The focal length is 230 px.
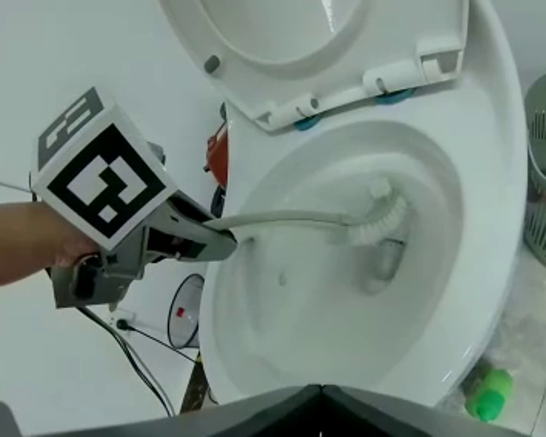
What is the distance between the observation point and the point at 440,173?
22.1 cm

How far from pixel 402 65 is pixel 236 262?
0.342 meters

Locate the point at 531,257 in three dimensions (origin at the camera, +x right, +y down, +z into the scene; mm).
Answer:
(556, 49, 315)

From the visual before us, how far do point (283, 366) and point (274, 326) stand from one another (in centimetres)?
7.2

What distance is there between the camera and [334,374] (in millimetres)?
220

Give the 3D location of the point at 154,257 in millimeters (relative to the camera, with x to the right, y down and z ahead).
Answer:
(-107, 31, 205)

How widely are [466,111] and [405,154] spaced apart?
106 mm

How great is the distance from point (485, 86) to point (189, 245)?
324mm

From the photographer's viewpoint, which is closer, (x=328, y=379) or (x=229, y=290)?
(x=328, y=379)

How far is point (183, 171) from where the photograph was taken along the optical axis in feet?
2.839

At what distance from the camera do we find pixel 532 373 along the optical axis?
205mm

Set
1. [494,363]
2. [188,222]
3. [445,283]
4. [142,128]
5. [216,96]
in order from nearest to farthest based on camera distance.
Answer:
[445,283] < [188,222] < [494,363] < [142,128] < [216,96]

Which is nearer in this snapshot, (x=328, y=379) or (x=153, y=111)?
(x=328, y=379)

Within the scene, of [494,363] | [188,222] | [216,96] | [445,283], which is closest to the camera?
[445,283]

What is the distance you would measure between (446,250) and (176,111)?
0.940 metres

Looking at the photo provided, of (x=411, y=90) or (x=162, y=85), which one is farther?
(x=162, y=85)

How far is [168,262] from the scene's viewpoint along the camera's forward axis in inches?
31.52

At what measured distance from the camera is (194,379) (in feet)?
2.558

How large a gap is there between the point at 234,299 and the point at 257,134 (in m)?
0.291

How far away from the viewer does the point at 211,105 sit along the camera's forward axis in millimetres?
937

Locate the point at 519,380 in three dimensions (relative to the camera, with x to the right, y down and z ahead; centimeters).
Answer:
(47.0, 29.1, 21.7)

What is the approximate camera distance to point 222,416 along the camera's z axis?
6.6 centimetres

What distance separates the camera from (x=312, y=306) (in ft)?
1.163
